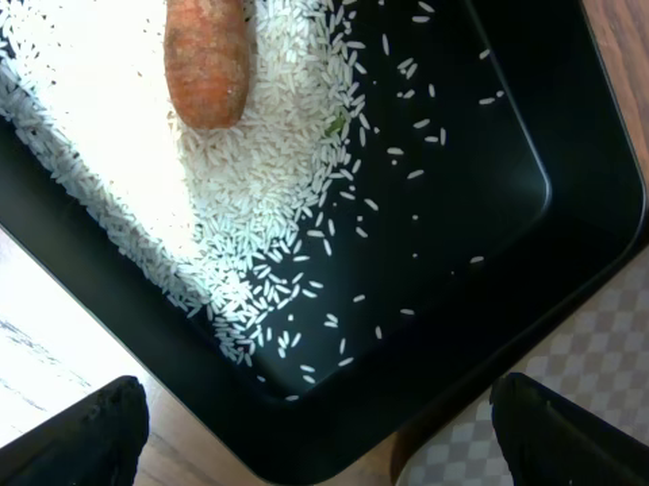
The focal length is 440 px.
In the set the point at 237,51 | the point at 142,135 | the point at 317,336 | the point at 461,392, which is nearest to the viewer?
the point at 237,51

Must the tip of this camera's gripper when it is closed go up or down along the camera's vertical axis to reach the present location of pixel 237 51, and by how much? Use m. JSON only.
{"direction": "up", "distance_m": 0.093}

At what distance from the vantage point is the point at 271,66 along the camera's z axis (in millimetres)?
162

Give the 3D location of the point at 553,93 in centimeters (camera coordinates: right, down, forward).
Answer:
(9.1, -5.9, 17.5)

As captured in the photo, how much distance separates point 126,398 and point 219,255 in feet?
0.308

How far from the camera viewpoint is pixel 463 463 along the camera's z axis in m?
0.243

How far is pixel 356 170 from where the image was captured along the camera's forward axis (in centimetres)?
18.2

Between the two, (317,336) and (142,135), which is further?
(317,336)

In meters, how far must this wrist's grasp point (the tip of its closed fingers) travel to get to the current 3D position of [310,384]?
0.114

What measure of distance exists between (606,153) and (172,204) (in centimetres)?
17.0

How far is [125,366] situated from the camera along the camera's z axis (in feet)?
0.600

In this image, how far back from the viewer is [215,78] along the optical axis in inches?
5.22

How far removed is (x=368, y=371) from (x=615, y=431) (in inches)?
5.45

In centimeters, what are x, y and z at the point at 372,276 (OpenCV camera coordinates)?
(2.1, 1.5, 19.7)

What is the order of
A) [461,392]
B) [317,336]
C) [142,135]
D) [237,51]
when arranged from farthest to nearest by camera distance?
1. [461,392]
2. [317,336]
3. [142,135]
4. [237,51]

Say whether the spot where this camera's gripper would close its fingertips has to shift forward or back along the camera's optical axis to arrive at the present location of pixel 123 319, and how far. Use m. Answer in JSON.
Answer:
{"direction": "forward", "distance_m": 0.048}

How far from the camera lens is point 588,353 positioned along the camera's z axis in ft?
0.801

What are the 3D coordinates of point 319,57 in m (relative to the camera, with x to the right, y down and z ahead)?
(-0.002, -0.070, 0.166)

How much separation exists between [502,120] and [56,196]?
0.180 meters

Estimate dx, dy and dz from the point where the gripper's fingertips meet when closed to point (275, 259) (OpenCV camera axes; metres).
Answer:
(-0.018, -0.027, 0.088)

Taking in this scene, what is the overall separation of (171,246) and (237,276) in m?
0.029

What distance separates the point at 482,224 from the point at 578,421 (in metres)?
0.143

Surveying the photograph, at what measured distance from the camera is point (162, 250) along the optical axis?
17.0cm

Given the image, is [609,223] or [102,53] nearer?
[102,53]

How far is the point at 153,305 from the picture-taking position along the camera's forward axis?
0.168 metres

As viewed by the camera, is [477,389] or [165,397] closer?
[165,397]

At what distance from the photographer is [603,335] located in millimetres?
244
